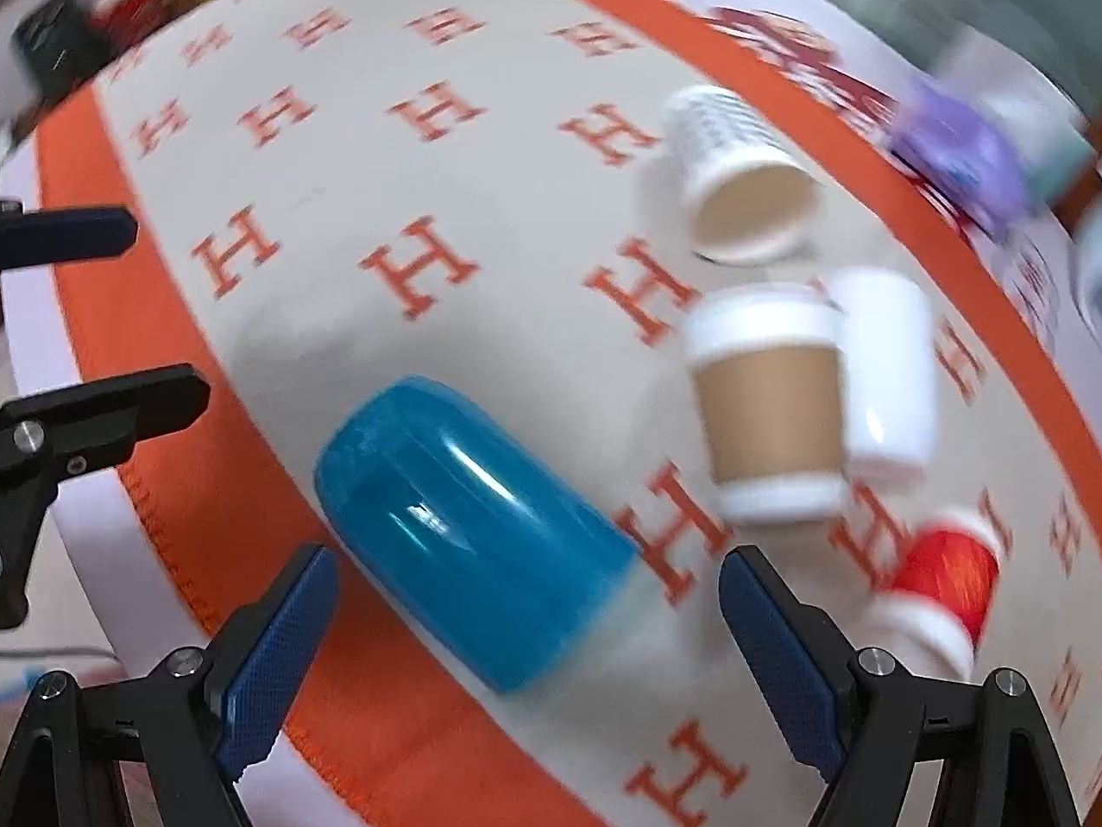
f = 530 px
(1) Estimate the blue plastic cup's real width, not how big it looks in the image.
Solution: 7 cm
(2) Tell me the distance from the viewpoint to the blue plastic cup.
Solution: 17 cm
